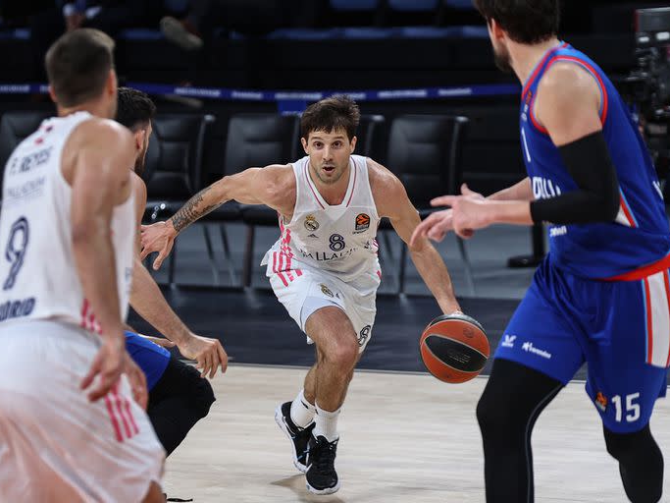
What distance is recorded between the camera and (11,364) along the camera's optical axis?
207 inches

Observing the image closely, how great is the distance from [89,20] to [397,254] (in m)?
5.95

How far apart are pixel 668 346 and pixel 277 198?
3295 mm

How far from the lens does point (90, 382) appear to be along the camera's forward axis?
5244 mm

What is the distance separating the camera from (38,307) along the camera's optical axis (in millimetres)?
5340

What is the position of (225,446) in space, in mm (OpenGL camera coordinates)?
(-437, -775, -10248)

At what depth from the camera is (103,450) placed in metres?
5.35

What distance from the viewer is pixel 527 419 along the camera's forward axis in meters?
6.55

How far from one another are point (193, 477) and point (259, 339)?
17.8ft

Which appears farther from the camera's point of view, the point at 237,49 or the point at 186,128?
the point at 237,49

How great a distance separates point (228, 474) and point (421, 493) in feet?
2.88

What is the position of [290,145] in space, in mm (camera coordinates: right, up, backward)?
(-306, 731, -17859)

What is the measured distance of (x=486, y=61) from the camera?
79.9 feet

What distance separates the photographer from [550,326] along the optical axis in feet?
22.0

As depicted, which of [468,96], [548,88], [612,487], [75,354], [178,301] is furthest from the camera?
[468,96]

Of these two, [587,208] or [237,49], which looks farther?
[237,49]

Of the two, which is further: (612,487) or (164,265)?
(164,265)

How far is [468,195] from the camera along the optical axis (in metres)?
6.44

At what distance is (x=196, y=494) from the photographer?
8913 mm

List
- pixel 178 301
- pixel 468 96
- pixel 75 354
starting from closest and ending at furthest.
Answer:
pixel 75 354 → pixel 178 301 → pixel 468 96

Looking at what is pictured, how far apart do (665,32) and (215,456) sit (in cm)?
630

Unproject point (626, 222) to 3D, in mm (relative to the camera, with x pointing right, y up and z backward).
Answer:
(754, 75, -6674)

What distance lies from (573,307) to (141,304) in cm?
140
